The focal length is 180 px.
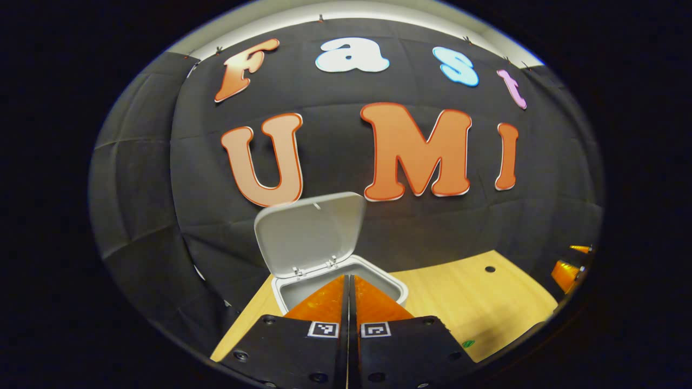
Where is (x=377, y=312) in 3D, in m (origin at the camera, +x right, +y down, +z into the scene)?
(0.019, 0.077, 0.082)

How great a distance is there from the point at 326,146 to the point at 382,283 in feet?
1.41

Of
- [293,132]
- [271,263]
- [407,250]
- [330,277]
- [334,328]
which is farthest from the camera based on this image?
[407,250]

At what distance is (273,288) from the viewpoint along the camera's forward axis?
0.29 m

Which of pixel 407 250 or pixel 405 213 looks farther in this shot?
pixel 407 250

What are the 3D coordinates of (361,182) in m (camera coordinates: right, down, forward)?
(0.045, -0.055, 0.511)

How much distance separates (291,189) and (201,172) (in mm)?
387

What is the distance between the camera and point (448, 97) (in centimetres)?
40.8

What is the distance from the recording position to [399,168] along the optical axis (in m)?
0.49

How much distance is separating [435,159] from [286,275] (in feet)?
1.78

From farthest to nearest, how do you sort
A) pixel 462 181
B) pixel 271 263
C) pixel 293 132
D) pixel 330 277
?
1. pixel 462 181
2. pixel 293 132
3. pixel 330 277
4. pixel 271 263

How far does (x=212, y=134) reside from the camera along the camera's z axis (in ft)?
1.50

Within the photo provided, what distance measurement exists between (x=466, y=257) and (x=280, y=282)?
84.1 cm

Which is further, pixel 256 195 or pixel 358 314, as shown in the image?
pixel 256 195

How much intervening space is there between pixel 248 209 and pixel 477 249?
1.05m

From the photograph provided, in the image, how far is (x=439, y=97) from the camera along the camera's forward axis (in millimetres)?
412

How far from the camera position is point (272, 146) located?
483 mm

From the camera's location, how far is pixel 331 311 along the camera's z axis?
3.30 inches

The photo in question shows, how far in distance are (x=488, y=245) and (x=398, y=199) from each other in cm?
64.0

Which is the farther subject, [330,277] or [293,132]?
[293,132]

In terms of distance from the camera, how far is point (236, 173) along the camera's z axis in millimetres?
512

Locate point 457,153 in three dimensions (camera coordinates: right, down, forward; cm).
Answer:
(36.1, -16.6, 46.2)

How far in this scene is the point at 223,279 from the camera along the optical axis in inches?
23.83
